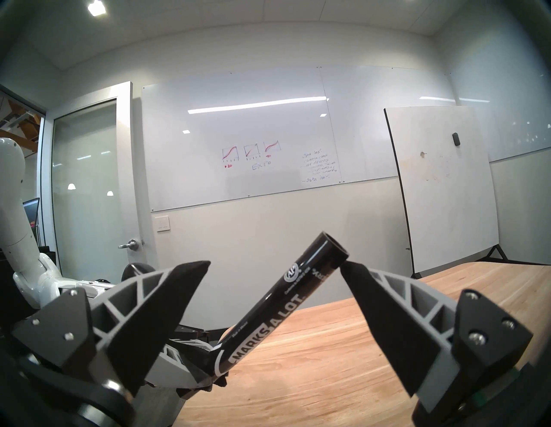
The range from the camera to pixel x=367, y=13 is 1.86 m.
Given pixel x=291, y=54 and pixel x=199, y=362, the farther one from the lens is pixel x=291, y=54.
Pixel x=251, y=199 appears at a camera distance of 1.86 m.
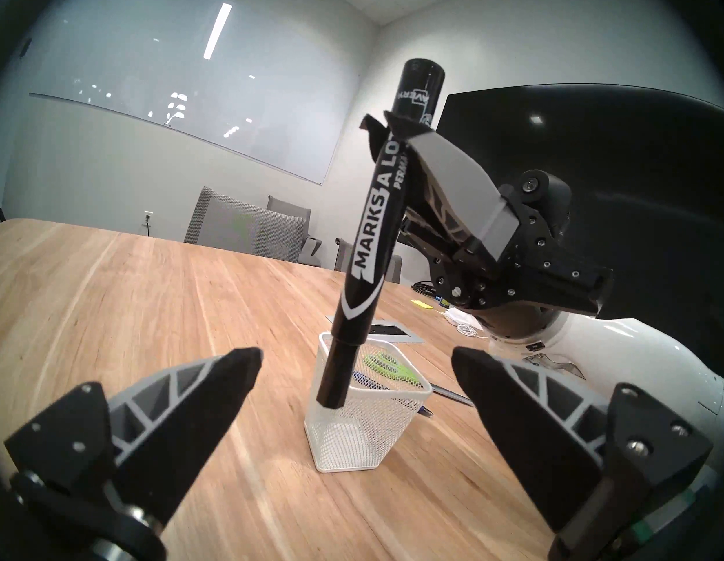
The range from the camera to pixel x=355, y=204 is 2.39 m.
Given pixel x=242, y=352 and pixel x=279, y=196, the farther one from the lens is pixel x=279, y=196.
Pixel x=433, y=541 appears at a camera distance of 0.21 m.
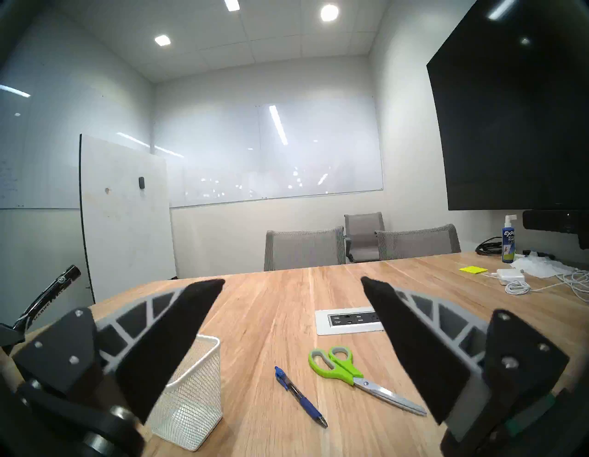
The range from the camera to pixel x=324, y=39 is 2.37 m.
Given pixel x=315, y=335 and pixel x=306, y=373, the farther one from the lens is pixel x=315, y=335.
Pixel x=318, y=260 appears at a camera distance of 1.19 m.
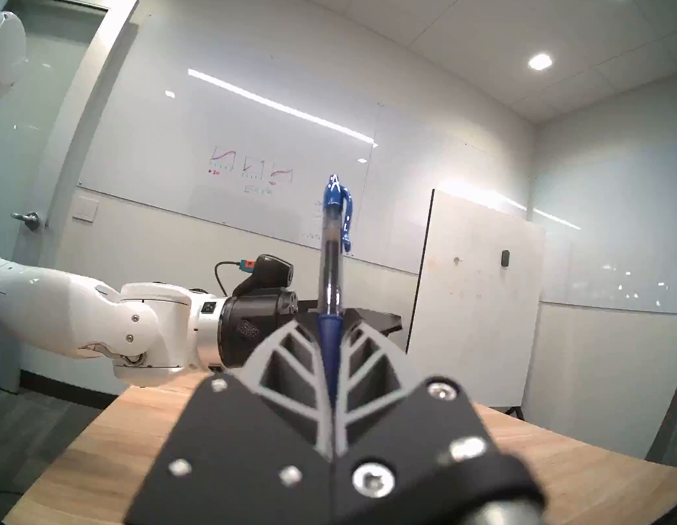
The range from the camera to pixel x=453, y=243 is 2.21 m.
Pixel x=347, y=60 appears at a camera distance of 2.20 m.
